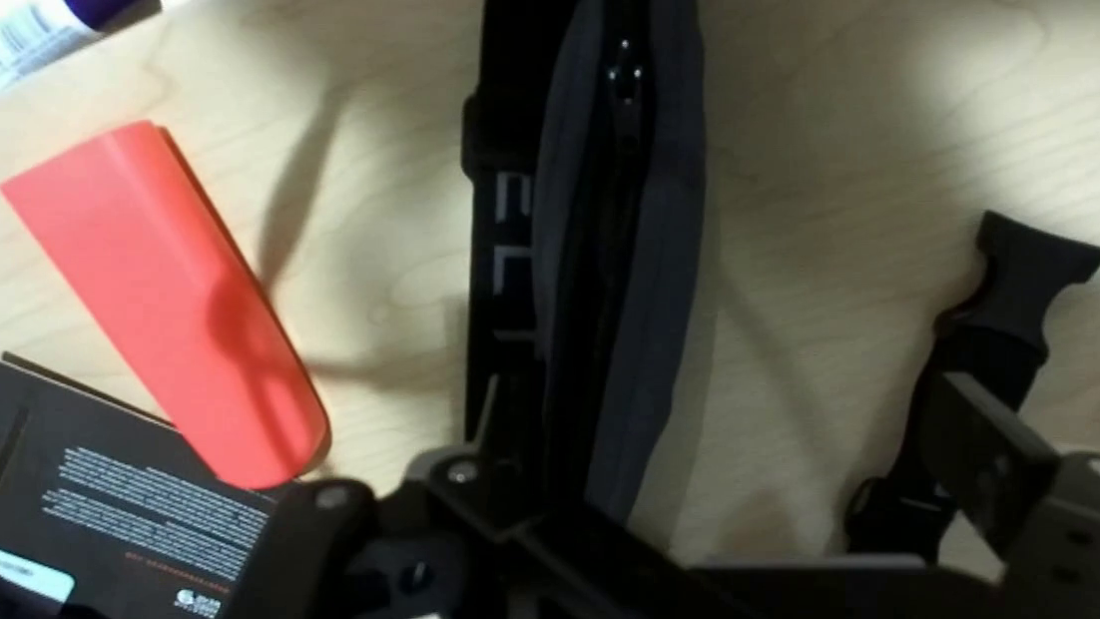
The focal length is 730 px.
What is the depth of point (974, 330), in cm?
21.5
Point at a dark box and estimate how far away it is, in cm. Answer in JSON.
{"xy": [132, 507], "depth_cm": 23.4}
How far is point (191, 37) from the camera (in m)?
0.199
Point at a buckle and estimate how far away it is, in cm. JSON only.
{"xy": [1019, 279], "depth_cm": 20.9}
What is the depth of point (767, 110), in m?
0.206
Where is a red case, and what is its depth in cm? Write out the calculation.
Location: (172, 307)
Edges: (119, 352), (245, 263)
Size in the image = √((245 − 119)² + (352 − 263)²) = 154 px
Actual size ≈ 4.2 cm
Distance = focal length × actual size ÷ size in the image = 730 × 4.2 ÷ 154 = 19.9 cm
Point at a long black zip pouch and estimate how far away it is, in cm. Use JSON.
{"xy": [619, 269], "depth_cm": 18.9}
